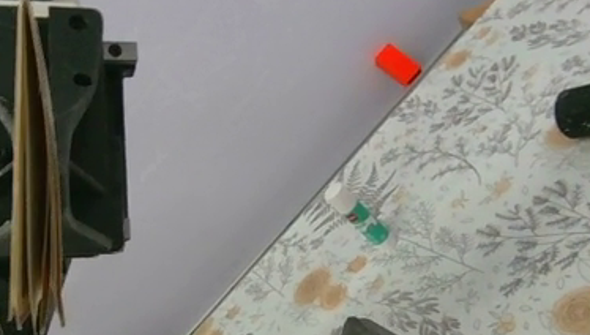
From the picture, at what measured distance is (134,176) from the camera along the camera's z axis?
81.7 centimetres

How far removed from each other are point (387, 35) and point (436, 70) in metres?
0.109

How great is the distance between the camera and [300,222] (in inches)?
31.32

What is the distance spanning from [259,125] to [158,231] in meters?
0.182

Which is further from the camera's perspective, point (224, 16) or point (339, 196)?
point (224, 16)

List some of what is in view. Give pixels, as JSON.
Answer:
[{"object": "letter", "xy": [33, 171]}]

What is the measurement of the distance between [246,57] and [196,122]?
0.097 meters

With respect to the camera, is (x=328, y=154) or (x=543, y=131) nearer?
(x=543, y=131)

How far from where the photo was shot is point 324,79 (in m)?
0.883

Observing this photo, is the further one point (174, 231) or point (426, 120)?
point (174, 231)

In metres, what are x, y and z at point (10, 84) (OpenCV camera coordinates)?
(-0.104, -0.031, 0.242)

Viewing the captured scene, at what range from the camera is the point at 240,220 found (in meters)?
0.885

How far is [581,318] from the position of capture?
467 mm

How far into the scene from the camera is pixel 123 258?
2.737 ft

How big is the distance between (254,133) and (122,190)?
1.938ft

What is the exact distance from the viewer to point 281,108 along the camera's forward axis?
87.1cm

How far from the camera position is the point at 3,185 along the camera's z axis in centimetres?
24.6

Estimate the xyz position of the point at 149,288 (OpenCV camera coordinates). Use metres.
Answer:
(-0.187, 0.154, 0.853)
